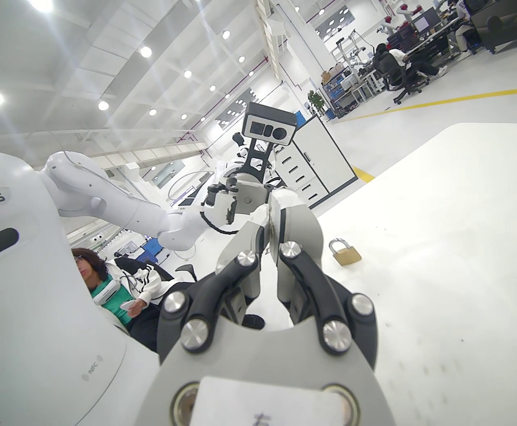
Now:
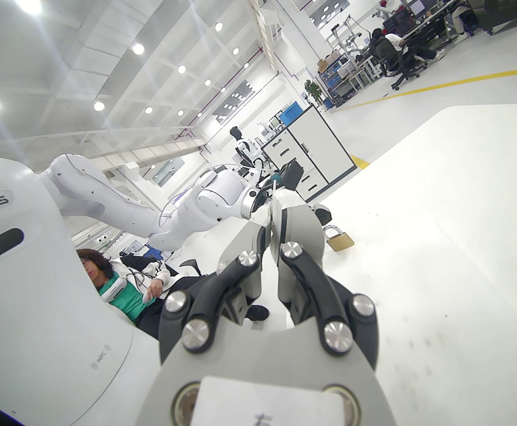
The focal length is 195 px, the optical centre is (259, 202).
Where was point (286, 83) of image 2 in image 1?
[290, 93]
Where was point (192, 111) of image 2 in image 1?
[195, 115]
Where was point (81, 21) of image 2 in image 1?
[91, 21]
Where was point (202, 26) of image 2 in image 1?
[211, 33]
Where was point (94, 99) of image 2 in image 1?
[99, 98]
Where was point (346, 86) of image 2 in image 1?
[348, 98]
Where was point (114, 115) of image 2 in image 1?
[118, 115]
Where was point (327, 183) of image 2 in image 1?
[327, 192]
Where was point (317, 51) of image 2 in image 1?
[321, 63]
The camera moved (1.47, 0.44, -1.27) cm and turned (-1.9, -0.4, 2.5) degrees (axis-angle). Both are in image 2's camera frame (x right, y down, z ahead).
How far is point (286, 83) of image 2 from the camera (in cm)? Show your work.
Match in image 1: (290, 93)
Lens distortion: small
Corrected for the turn = (290, 93) rotated by (1.9, 0.4, -2.5) degrees = (287, 83)
Shift in x = 287 - 286 = 1 px, too small to triangulate
Estimated depth ~ 545.1 cm
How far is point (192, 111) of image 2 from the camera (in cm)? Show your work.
Match in image 1: (195, 115)
Lens distortion: small
Corrected for the turn = (195, 115) rotated by (1.9, 0.4, -2.5) degrees = (192, 110)
Shift in y = 110 - 111 = -1 px, too small to triangulate
Estimated depth ~ 576.2 cm
